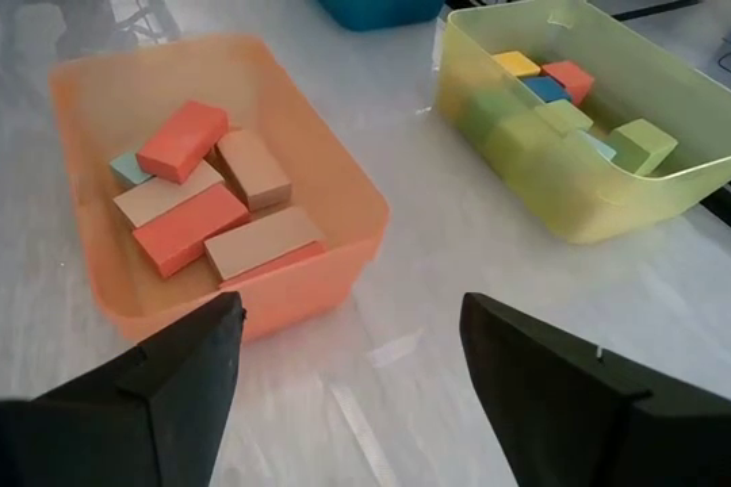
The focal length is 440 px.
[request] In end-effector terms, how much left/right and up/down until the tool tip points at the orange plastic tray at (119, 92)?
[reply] left by 4.9 inches and up by 1.9 inches
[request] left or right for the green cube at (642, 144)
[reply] right
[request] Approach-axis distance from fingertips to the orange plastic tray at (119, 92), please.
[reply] 7.4 inches
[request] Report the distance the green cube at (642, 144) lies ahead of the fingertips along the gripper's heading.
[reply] 8.0 inches
